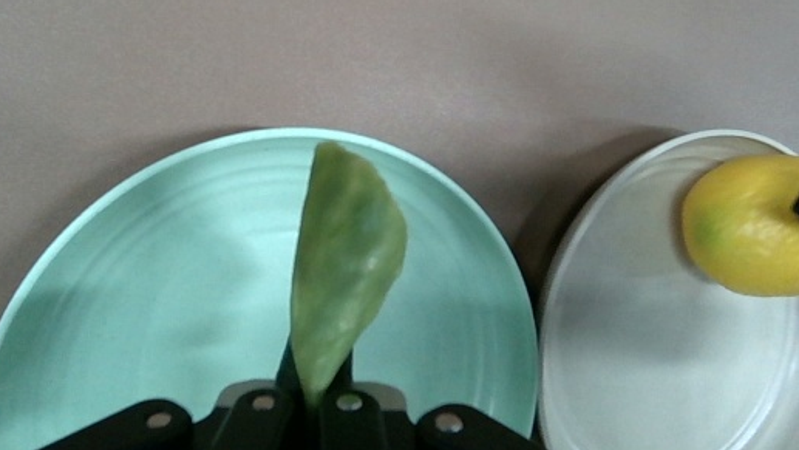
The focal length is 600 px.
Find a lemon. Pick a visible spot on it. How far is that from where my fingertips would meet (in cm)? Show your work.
Where the fingertips would meet: pixel (320, 375), depth: about 16.4 cm
Lemon: pixel (747, 238), depth: about 25.0 cm
Forward = object depth - fingertip depth = 25.0 - 16.4 = 8.6 cm
Right of the fingertips: about 17.4 cm
Down from the fingertips: about -2.4 cm
Total distance = sqrt(forward^2 + right^2 + down^2) = sqrt(8.6^2 + 17.4^2 + (-2.4)^2) = 19.6 cm
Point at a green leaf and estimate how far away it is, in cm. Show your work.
Location: (351, 228)
Edge pixels: (328, 385), (365, 159)
Apparent span = sqrt((365 - 328)^2 + (385 - 159)^2) = 229 px
True span: about 5.2 cm
Depth = focal length * true span / apparent span = 600 * 5.2 / 229 = 13.6 cm
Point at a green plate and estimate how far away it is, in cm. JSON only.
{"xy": [156, 297], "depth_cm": 20.3}
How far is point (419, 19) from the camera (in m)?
0.240
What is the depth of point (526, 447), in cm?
10.4
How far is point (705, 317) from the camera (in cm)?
29.1
